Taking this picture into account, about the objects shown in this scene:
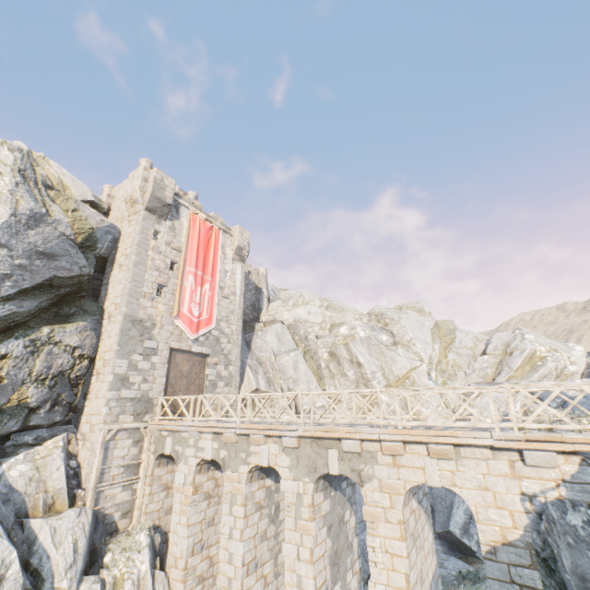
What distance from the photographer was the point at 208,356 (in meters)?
19.7

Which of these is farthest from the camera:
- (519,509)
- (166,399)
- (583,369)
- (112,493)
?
(583,369)

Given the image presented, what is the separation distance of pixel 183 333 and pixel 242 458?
9.06 metres

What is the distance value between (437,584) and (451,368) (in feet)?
65.5

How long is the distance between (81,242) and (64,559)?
13.9m

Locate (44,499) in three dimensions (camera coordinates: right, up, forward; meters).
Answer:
(-9.63, -7.86, 11.35)

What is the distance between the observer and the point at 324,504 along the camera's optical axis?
34.9 ft

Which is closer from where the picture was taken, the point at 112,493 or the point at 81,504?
the point at 81,504

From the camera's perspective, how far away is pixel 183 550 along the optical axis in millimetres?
12195

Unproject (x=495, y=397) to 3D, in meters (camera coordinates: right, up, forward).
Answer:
(15.23, -7.81, 22.41)

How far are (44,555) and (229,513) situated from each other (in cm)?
626

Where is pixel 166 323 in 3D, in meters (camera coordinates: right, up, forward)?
(-7.59, -1.66, 17.42)

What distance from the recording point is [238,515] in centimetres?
1134

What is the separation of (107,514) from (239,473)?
6.72 m

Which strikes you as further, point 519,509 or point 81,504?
point 81,504

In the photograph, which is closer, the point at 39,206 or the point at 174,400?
the point at 39,206

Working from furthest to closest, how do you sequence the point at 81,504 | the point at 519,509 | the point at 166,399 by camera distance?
the point at 166,399 > the point at 81,504 > the point at 519,509

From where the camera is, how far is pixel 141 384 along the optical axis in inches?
609

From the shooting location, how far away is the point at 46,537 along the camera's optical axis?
411 inches

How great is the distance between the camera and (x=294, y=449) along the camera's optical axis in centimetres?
1088

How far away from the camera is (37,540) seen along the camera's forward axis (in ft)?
34.0

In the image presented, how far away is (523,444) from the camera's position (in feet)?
24.2

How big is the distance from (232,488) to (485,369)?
24171 mm
